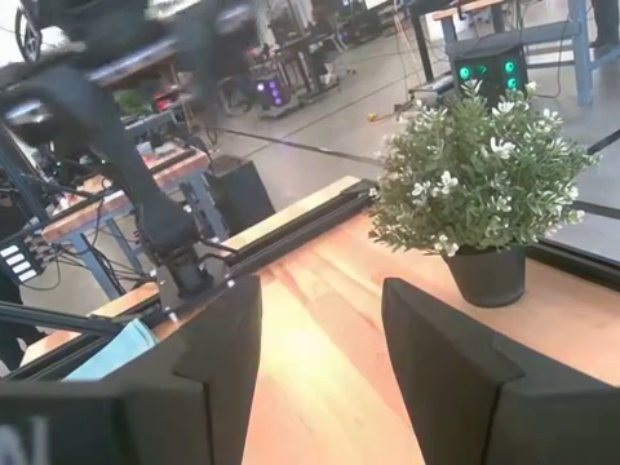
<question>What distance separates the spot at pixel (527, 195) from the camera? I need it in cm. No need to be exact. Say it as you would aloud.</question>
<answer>thirty-six centimetres</answer>
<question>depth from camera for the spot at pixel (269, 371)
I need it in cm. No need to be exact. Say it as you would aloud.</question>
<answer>forty-nine centimetres</answer>
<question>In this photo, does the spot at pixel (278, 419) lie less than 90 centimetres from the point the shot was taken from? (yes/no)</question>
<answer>yes</answer>
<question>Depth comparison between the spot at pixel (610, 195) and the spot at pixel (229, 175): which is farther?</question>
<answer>the spot at pixel (229, 175)</answer>
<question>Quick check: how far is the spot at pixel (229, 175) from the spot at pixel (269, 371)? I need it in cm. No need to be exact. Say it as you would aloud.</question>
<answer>two hundred twenty-four centimetres</answer>
